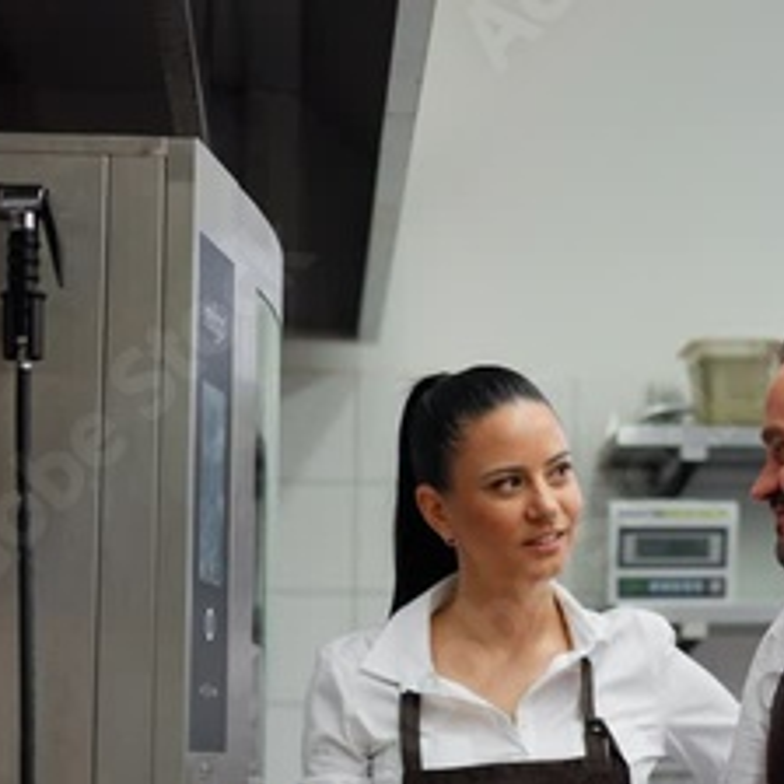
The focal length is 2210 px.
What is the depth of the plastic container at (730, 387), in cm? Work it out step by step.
Edge pixels: (679, 356), (778, 356)
Real size ≈ 15.8 cm
Size in the image = 778 − 679 = 99 px
Distance from the camera = focal length × real size / size in the image = 2210 × 15.8 / 99 = 352.7 cm
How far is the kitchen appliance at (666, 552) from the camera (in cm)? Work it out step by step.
Edge pixels: (607, 552), (736, 552)
Real size ≈ 20.6 cm
Size in the image = 736 − 607 = 129 px
Distance from the camera = focal length × real size / size in the image = 2210 × 20.6 / 129 = 352.9 cm
